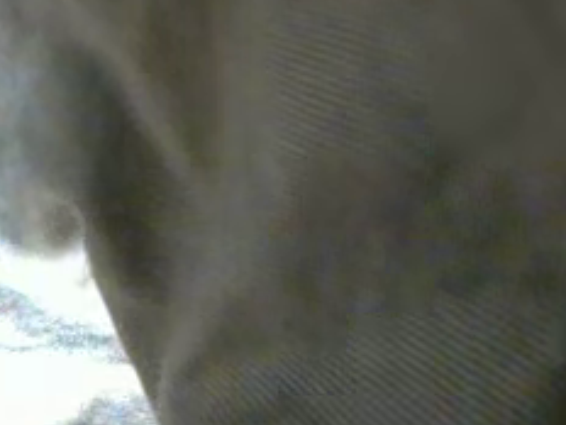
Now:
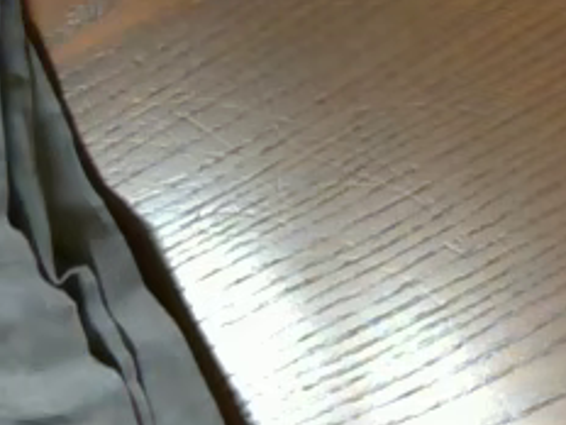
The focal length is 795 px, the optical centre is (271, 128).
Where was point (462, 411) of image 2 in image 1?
out of view
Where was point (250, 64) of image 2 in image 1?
out of view
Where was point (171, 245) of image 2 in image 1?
out of view
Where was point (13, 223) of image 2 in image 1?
out of view
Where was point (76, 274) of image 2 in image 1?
out of view
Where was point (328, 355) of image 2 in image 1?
out of view
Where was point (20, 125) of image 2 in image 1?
out of view
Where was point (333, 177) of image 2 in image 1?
out of view
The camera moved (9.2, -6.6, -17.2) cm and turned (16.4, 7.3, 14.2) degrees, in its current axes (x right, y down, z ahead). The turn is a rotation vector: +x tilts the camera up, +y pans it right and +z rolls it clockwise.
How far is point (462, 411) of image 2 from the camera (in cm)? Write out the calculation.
In image 1: out of view, so can't triangulate
Depth ≈ 24.9 cm
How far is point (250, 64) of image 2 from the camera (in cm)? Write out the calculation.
In image 1: out of view, so can't triangulate
Depth ≈ 21.2 cm
